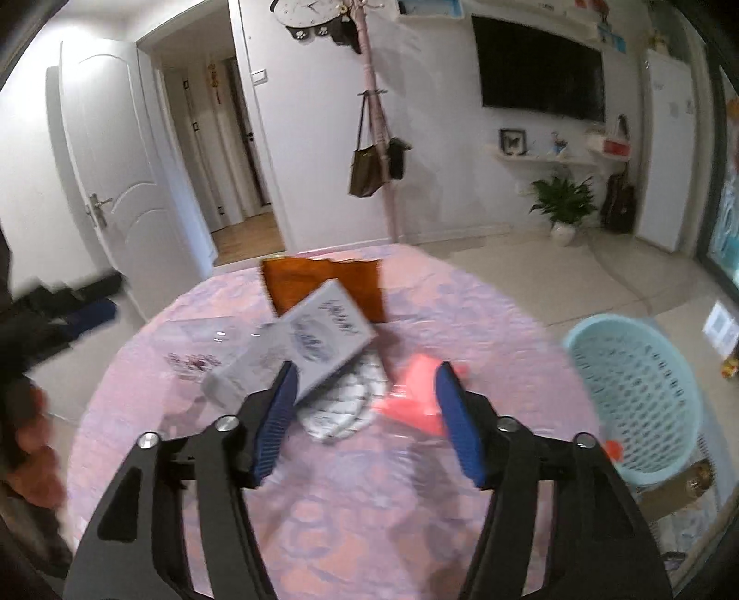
(1) Find which of the spot at pixel (403, 467) and the white box at (323, 344) lies farther from the camera.
Solution: The white box at (323, 344)
(2) Find which of the open doorway at (221, 153) and the pink scrap at (413, 396) lies farther from the camera.
Solution: The open doorway
(3) Find which of the spot at pixel (563, 166) and the crumpled white wrapper at (344, 406) lies farther from the camera.
Solution: The spot at pixel (563, 166)
(4) Find which of the round table at (350, 521) and the pink coat stand at (377, 138) lies farther from the camera.
Solution: The pink coat stand
(5) Find which of the spot at pixel (318, 123) and the spot at pixel (327, 374) lies farther from the camera.
Solution: The spot at pixel (318, 123)
(6) Find which of the spot at pixel (297, 293) and the spot at pixel (458, 127) lies farther from the camera.
Solution: The spot at pixel (458, 127)
(7) Determine the distance from the crumpled white wrapper at (344, 406) to the open doorway at (221, 153). (Unit: inches) Roughly is fine. Write numbers in words.
Solution: One hundred twenty-two inches
